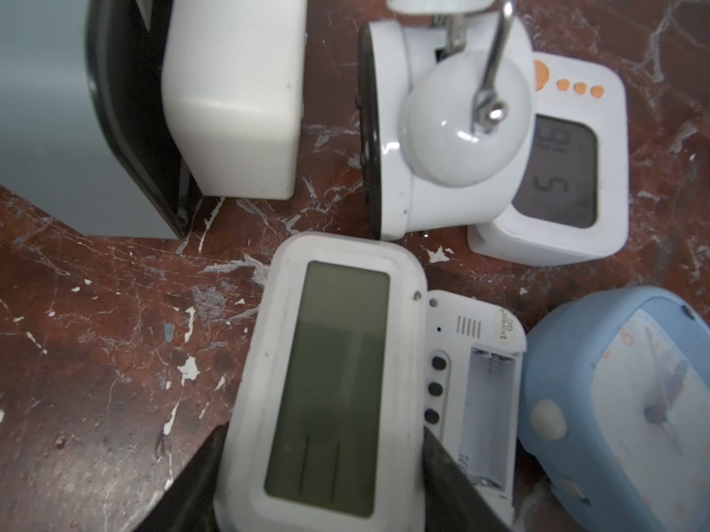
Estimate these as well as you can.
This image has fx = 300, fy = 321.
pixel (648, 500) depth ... 13.2 centimeters.
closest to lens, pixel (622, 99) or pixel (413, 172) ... Pixel (413, 172).
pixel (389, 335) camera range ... 9.3 centimeters.
